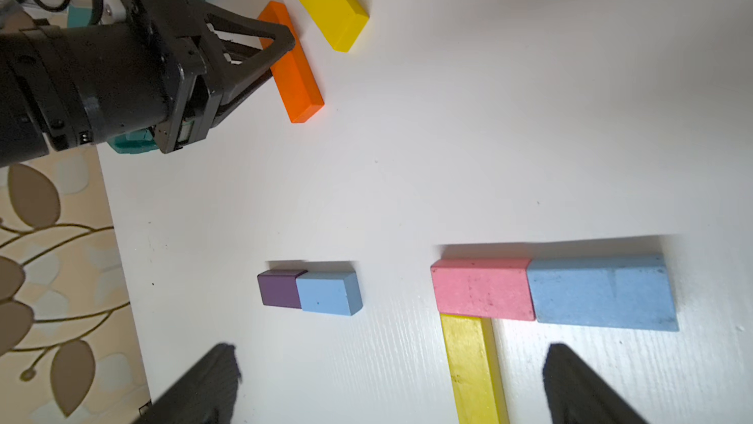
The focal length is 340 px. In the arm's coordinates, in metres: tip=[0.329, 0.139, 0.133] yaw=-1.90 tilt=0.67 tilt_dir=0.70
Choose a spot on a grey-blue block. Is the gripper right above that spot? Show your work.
Grey-blue block: pixel (603, 291)
Spot straight below the gripper: (509, 243)
Error right in the picture ≈ 0.047 m
Error up in the picture ≈ -0.008 m
Picture right, in the arm's axes = (cos(yaw), sin(yaw)) = (cos(-1.90), sin(-1.90)) = (-0.323, -0.946)
Picture up, in the arm's axes = (-sin(yaw), cos(yaw)) = (0.946, -0.323)
Move = error right × picture right + error up × picture up = 0.047 × (-0.323, -0.946) + (-0.008) × (0.946, -0.323) = (-0.023, -0.042) m
Goal = tip + move = (0.329, 0.139) + (-0.023, -0.042) = (0.306, 0.097) m
Distance to move = √((-0.023)² + (-0.042)²) = 0.048 m
Lined up (within 0.02 m)? 0.048 ≥ 0.02, so no
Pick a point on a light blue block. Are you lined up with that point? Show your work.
Light blue block: pixel (328, 289)
Spot straight below the gripper: (509, 243)
Error right in the picture ≈ -0.133 m
Error up in the picture ≈ -0.057 m
Picture right, in the arm's axes = (cos(yaw), sin(yaw)) = (cos(-1.90), sin(-1.90)) = (-0.323, -0.946)
Picture up, in the arm's axes = (-sin(yaw), cos(yaw)) = (0.946, -0.323)
Move = error right × picture right + error up × picture up = -0.133 × (-0.323, -0.946) + (-0.057) × (0.946, -0.323) = (-0.011, 0.144) m
Goal = tip + move = (0.329, 0.139) + (-0.011, 0.144) = (0.318, 0.283) m
Distance to move = √((-0.011)² + 0.144²) = 0.144 m
Lined up (within 0.02 m)? 0.144 ≥ 0.02, so no
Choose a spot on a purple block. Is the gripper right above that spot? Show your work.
Purple block: pixel (277, 281)
Spot straight below the gripper: (509, 243)
Error right in the picture ≈ -0.195 m
Error up in the picture ≈ -0.067 m
Picture right, in the arm's axes = (cos(yaw), sin(yaw)) = (cos(-1.90), sin(-1.90)) = (-0.323, -0.946)
Picture up, in the arm's axes = (-sin(yaw), cos(yaw)) = (0.946, -0.323)
Move = error right × picture right + error up × picture up = -0.195 × (-0.323, -0.946) + (-0.067) × (0.946, -0.323) = (0.000, 0.206) m
Goal = tip + move = (0.329, 0.139) + (0.000, 0.206) = (0.329, 0.345) m
Distance to move = √(0.000² + 0.206²) = 0.206 m
Lined up (within 0.02 m)? 0.206 ≥ 0.02, so no
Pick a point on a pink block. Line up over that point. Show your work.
Pink block: pixel (480, 287)
Spot straight below the gripper: (509, 243)
Error right in the picture ≈ -0.011 m
Error up in the picture ≈ -0.023 m
Picture right, in the arm's axes = (cos(yaw), sin(yaw)) = (cos(-1.90), sin(-1.90)) = (-0.323, -0.946)
Picture up, in the arm's axes = (-sin(yaw), cos(yaw)) = (0.946, -0.323)
Move = error right × picture right + error up × picture up = -0.011 × (-0.323, -0.946) + (-0.023) × (0.946, -0.323) = (-0.018, 0.018) m
Goal = tip + move = (0.329, 0.139) + (-0.018, 0.018) = (0.311, 0.157) m
Distance to move = √((-0.018)² + 0.018²) = 0.025 m
Lined up before the move (within 0.02 m)? 0.025 ≥ 0.02, so no
